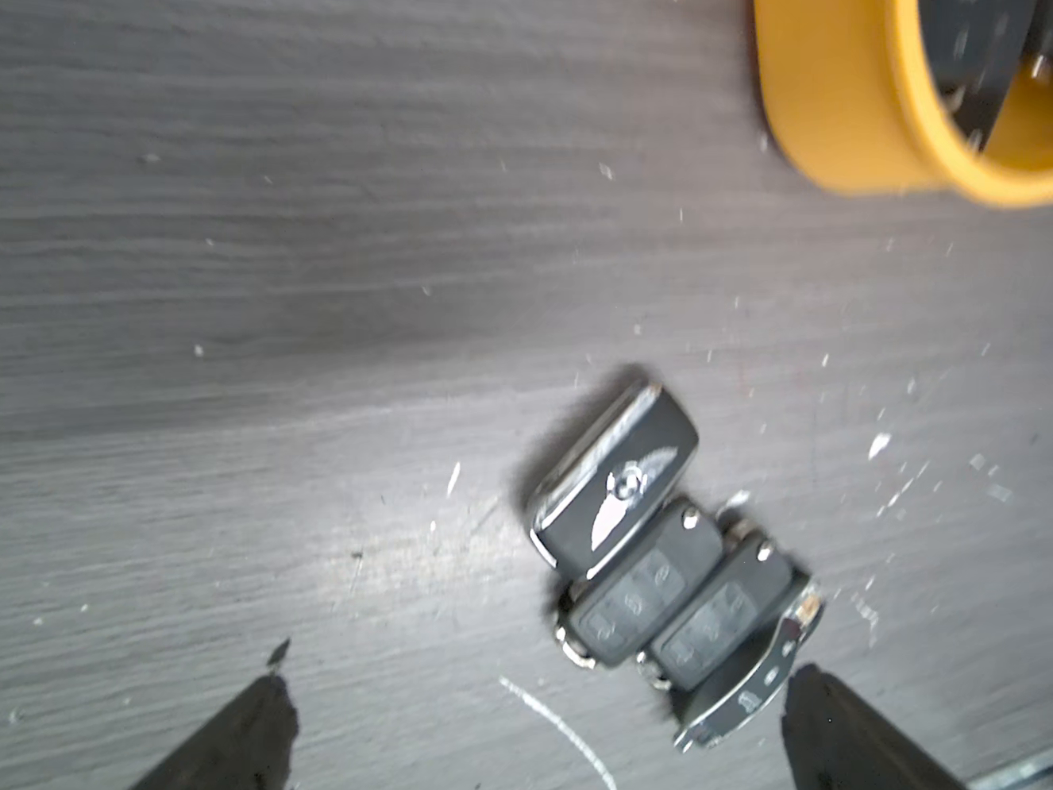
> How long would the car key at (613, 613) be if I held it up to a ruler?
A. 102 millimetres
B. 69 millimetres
B. 69 millimetres
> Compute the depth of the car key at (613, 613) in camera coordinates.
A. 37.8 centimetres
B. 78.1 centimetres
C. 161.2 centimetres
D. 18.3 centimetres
D. 18.3 centimetres
